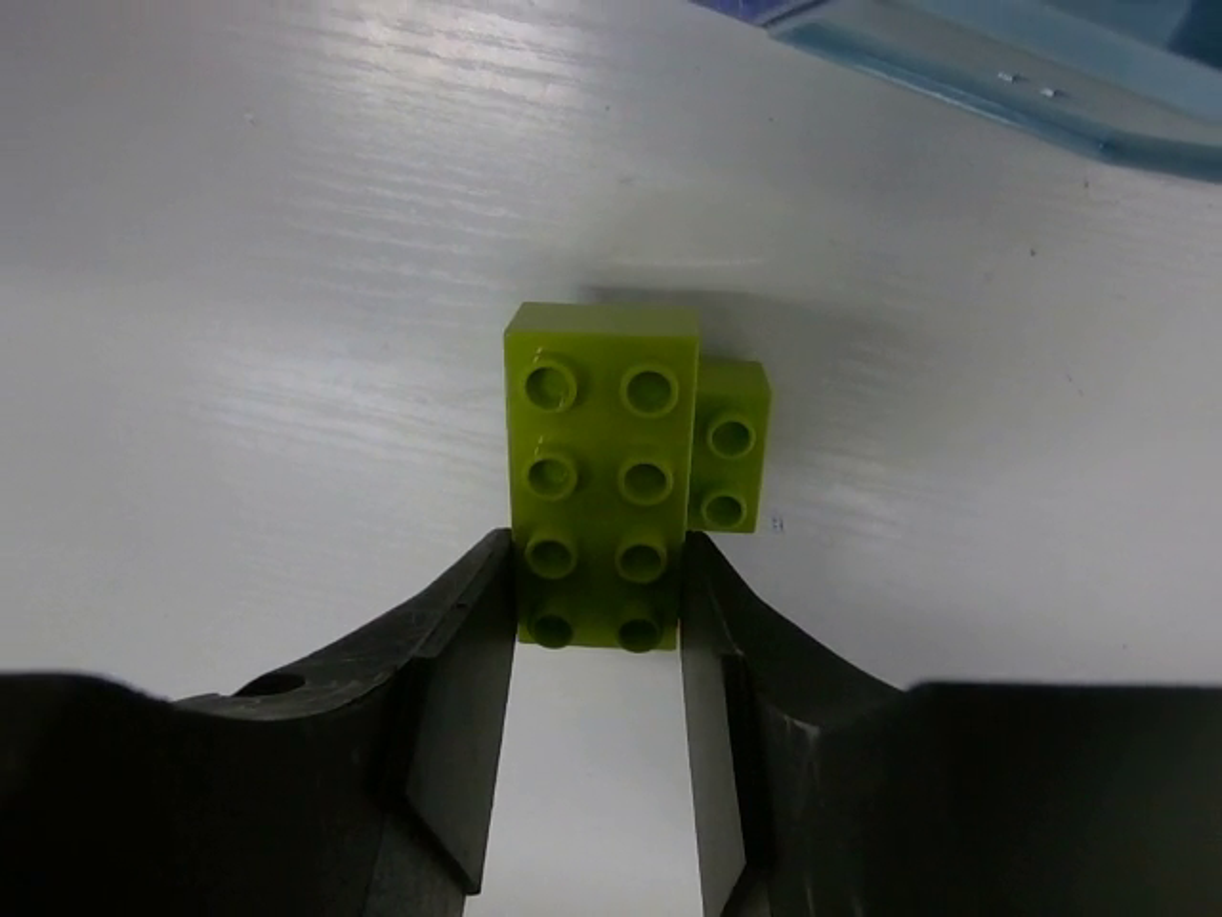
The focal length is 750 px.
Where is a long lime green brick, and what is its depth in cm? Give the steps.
Position in the image: (600, 377)
Opposite edges: (511, 475), (688, 479)
Size in the image = √((688 - 511)² + (479 - 475)²) = 177 px
Actual size ≈ 3.0 cm
Depth = focal length · actual size / size in the image = 750 · 3.0 / 177 = 12.7 cm
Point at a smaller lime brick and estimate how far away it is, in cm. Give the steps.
Position in the image: (732, 386)
Opposite edges: (724, 530), (736, 362)
Size in the image = √((736 - 724)² + (530 - 362)²) = 168 px
Actual size ≈ 3.4 cm
Depth = focal length · actual size / size in the image = 750 · 3.4 / 168 = 15.2 cm
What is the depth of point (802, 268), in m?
0.154
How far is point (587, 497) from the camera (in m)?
0.130
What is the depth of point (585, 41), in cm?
13.7
